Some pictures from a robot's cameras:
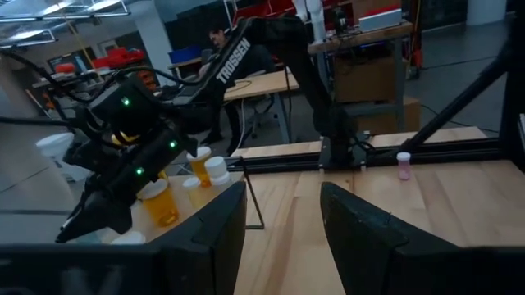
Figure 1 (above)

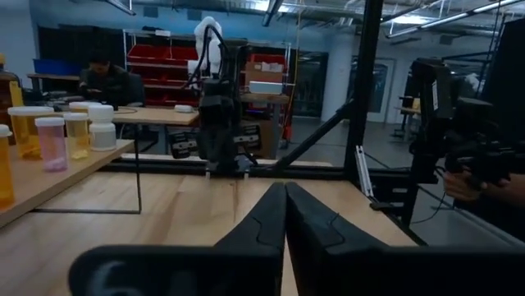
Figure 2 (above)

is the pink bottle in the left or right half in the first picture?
right

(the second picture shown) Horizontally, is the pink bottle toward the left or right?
left

